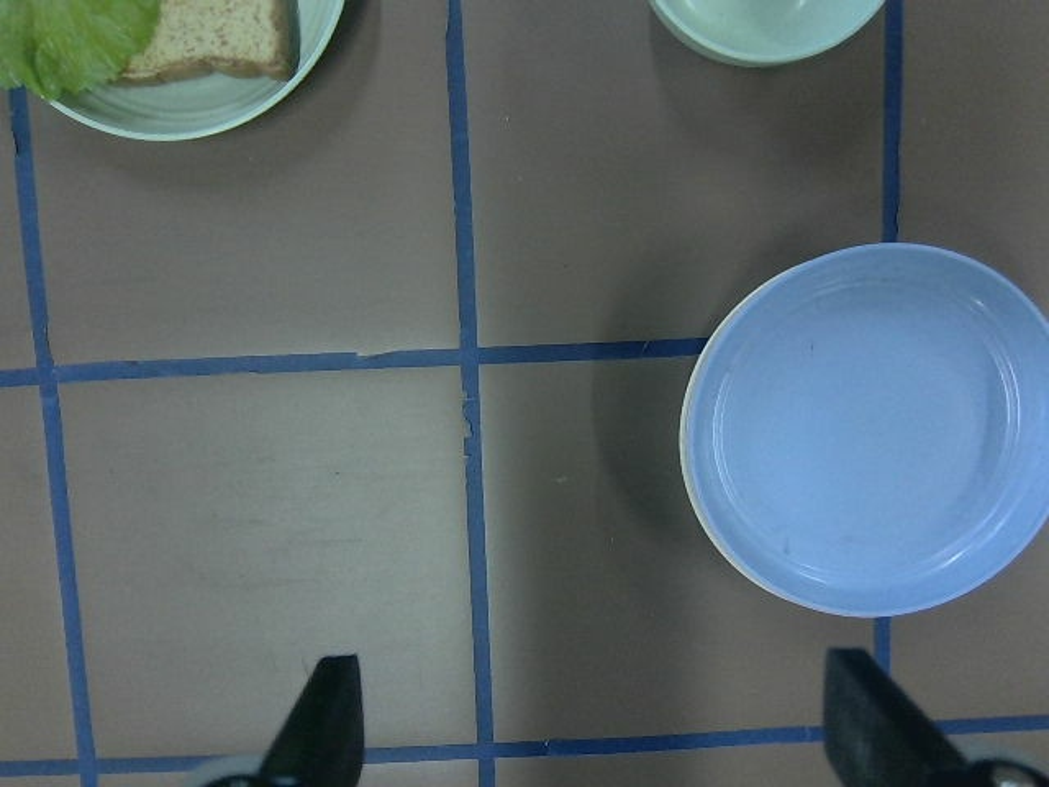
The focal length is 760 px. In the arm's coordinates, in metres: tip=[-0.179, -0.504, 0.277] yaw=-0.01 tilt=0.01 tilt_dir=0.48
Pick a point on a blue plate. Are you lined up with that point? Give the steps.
Blue plate: at (864, 417)
Where the gripper would land: (545, 444)
Error right in the picture ~ 0.184 m
Error up in the picture ~ 0.017 m
Picture right, in the arm's axes = (cos(yaw), sin(yaw)) = (cos(-0.01), sin(-0.01)) = (1.000, -0.010)
Picture up, in the arm's axes = (-sin(yaw), cos(yaw)) = (0.010, 1.000)
Move = error right * picture right + error up * picture up = 0.184 * (1.000, -0.010) + 0.017 * (0.010, 1.000) = (0.184, 0.015) m
New position = tip + move = (-0.179, -0.504) + (0.184, 0.015) = (0.005, -0.489) m
Length of the move = sqrt(0.184**2 + 0.015**2) = 0.185 m
Lined up (within 0.02 m)? 0.185 >= 0.02, so no
